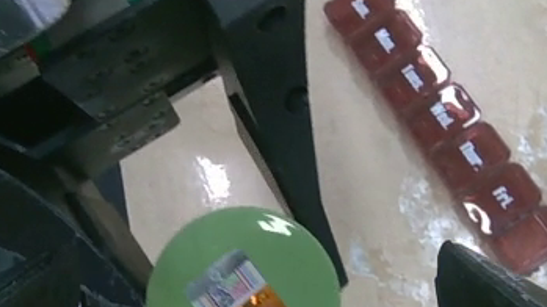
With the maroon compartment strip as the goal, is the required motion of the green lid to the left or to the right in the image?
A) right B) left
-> A
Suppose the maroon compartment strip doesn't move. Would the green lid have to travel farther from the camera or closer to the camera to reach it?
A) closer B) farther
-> B
